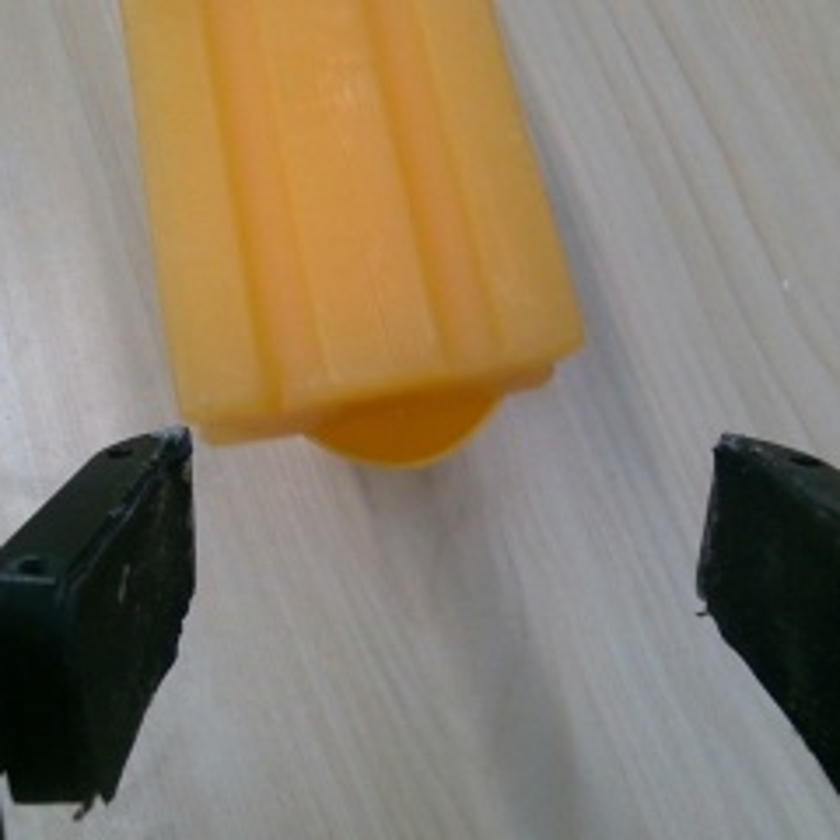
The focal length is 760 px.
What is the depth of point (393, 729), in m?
0.195
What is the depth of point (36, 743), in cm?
6.9
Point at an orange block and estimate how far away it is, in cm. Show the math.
Location: (365, 295)
Edge pixels: (154, 248), (542, 196)
Apparent size = sqrt((542 - 154)^2 + (248 - 196)^2) = 391 px
True size ≈ 7.0 cm
Depth = focal length * true size / apparent size = 760 * 7.0 / 391 = 13.6 cm
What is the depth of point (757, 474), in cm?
8.8
